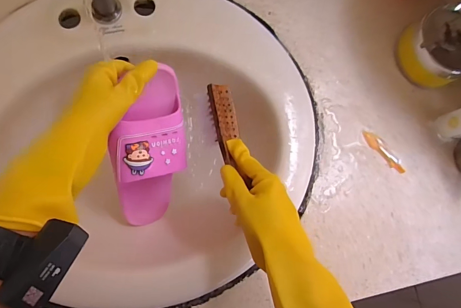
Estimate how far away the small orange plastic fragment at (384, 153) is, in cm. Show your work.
Opposite edges: (363, 131), (404, 172)
True size ≈ 8.3 cm
Size in pixels = √((404 − 363)² + (172 − 131)²) = 58 px
Focal length ≈ 330 px
Depth = focal length × true size ÷ size in pixels = 330 × 8.3 ÷ 58 = 47.2 cm
